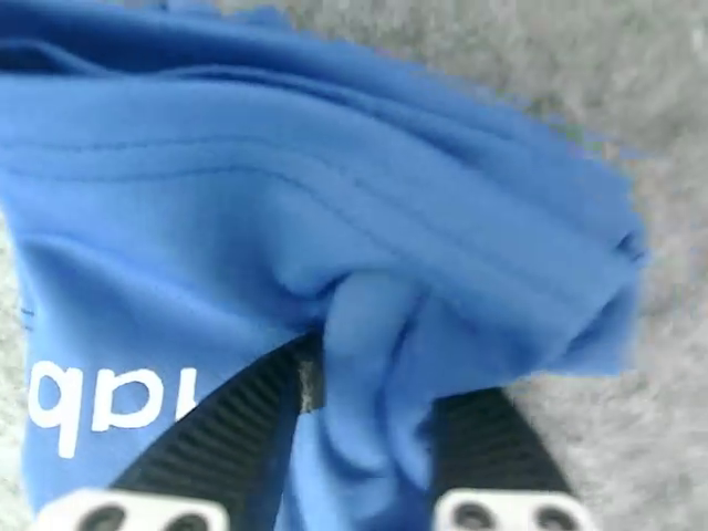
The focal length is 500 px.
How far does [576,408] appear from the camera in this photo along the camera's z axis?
5.30 inches

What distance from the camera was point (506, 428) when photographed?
0.315 ft

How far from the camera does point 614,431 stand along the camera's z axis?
0.136 meters

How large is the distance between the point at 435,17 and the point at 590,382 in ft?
0.318

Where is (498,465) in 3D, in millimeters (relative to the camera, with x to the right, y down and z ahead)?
(25, 35, 86)

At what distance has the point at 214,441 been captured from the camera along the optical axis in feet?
0.299

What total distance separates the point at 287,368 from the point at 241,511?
0.040 meters

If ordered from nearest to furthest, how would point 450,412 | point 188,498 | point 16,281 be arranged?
point 188,498, point 450,412, point 16,281

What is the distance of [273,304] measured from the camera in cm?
12.6

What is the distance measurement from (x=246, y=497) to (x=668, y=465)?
12.2 centimetres

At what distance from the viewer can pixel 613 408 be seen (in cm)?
13.3

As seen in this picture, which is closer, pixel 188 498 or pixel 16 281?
pixel 188 498

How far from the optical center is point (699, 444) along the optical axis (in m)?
0.135

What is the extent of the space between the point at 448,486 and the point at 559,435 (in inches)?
2.82

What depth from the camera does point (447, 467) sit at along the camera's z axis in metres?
0.086

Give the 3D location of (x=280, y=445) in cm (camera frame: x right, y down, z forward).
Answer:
(-1.4, 3.6, 9.9)

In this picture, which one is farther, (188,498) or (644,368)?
(644,368)
